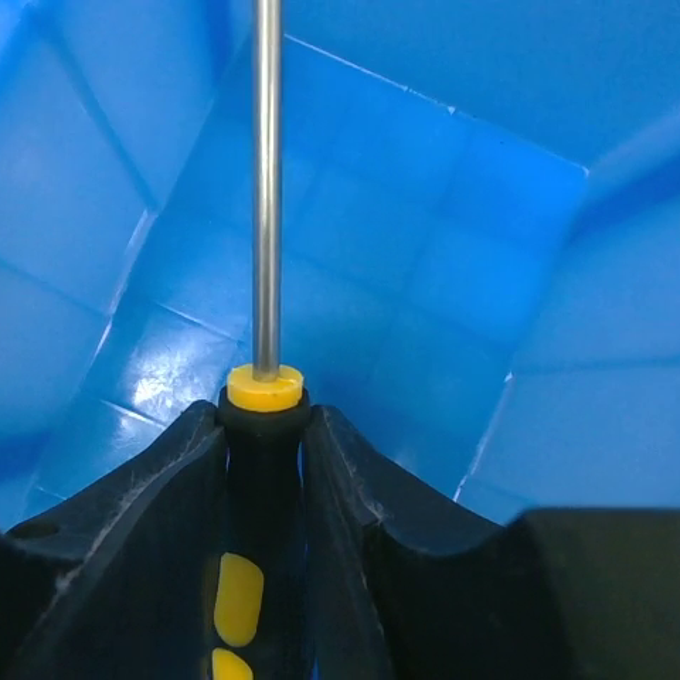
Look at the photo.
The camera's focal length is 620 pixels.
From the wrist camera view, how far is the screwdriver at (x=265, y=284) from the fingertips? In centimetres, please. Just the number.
3.7
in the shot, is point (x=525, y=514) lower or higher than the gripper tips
lower
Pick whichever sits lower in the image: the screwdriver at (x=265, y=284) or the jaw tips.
the jaw tips
